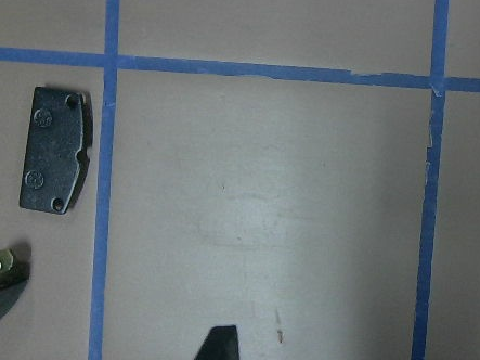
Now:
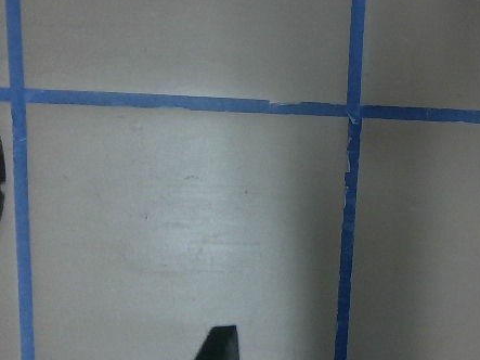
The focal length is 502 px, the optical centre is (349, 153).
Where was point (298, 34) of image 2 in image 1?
[382, 3]
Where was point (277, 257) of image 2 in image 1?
[353, 236]
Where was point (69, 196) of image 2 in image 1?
[151, 163]
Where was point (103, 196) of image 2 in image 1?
[183, 164]
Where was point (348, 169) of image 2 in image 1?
[430, 144]
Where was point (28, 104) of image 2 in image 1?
[120, 70]
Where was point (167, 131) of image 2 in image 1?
[249, 100]
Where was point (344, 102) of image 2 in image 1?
[427, 73]
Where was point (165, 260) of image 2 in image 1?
[238, 233]
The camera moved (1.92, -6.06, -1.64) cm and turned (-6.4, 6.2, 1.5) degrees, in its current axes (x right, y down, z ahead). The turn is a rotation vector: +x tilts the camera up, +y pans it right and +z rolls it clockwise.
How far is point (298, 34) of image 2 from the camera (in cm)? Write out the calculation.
Match in image 1: (382, 3)
Lens distortion: small
Corrected for the turn = (382, 3) rotated by (6.4, -6.2, -1.5) degrees = (323, -60)
Shift in y = -60 - 34 = -94 px
Pixels from centre = -60 - 153 = -213 px
Depth = (focal length × move down - pixels from centre × move ahead) / shift = (502 × (-6.06) - (-213) × (-1.64)) / (-94) = (-3042.12 - 349.32) / (-94) = -3391.44 / (-94) = 36.1 cm
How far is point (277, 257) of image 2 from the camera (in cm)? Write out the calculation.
Match in image 1: (353, 236)
Lens distortion: small
Corrected for the turn = (353, 236) rotated by (6.4, -6.2, -1.5) degrees = (300, 180)
Shift in y = 180 - 257 = -77 px
Pixels from centre = 180 - 153 = 27 px
Depth = (focal length × move down - pixels from centre × move ahead) / shift = (502 × (-6.06) - 27 × (-1.64)) / (-77) = (-3042.12 - (-44.28)) / (-77) = -2997.84 / (-77) = 38.9 cm
